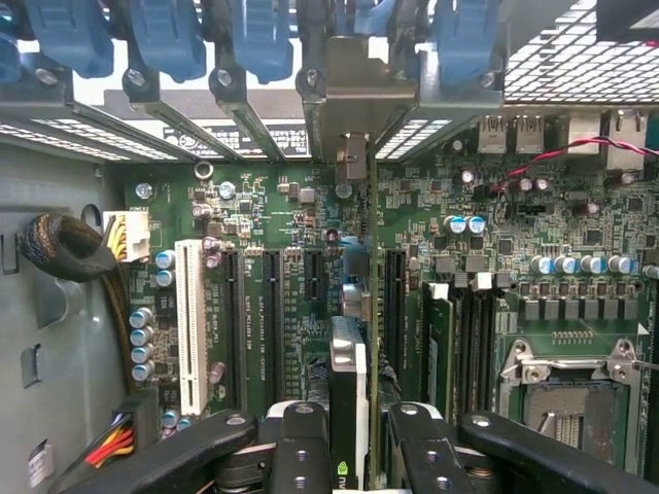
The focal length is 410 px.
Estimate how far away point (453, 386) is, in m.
0.209
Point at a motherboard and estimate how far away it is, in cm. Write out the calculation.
Pixel: (513, 292)
Opposite edges: (131, 276), (652, 315)
Size in pixels = √((652 - 131)² + (315 - 276)²) = 522 px
Actual size ≈ 27.1 cm
Depth = focal length · actual size / size in pixels = 410 · 27.1 / 522 = 21.3 cm
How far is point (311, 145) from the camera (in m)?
0.165
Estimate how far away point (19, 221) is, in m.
0.142
